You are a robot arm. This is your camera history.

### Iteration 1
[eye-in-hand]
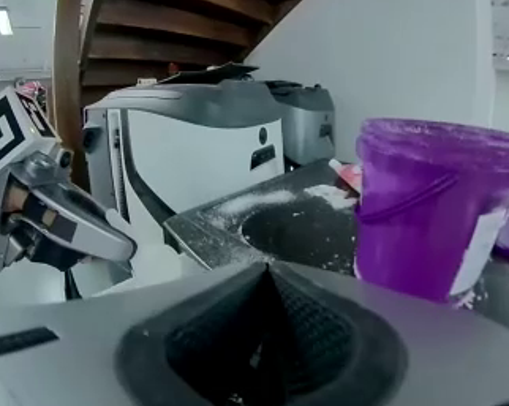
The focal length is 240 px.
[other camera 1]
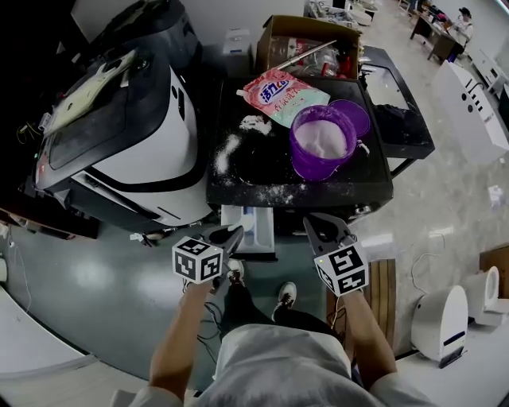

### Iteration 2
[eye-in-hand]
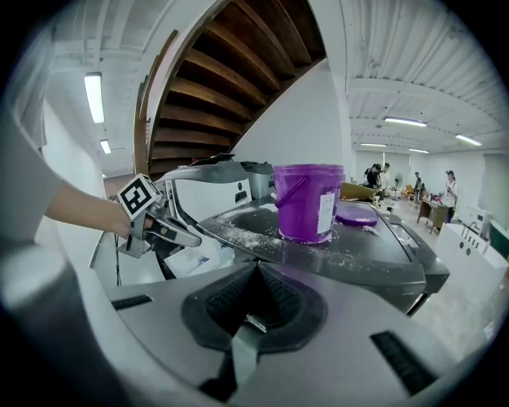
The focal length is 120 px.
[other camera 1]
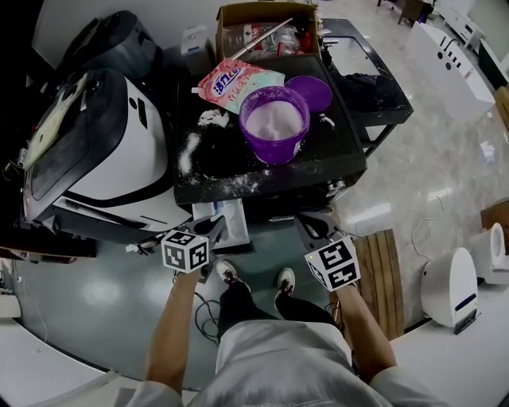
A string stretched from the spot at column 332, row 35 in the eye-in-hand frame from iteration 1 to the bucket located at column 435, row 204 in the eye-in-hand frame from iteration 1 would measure 159.9 centimetres.
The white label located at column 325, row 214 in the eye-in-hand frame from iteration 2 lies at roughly 22.3 centimetres from the camera.
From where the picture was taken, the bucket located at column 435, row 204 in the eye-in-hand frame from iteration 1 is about 15.1 centimetres away.
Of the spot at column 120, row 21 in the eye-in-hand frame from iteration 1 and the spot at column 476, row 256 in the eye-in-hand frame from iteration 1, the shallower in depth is the spot at column 476, row 256 in the eye-in-hand frame from iteration 1.
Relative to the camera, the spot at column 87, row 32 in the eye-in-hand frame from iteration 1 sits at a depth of 93.5 centimetres.
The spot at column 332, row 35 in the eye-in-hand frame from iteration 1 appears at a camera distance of 125.9 centimetres.
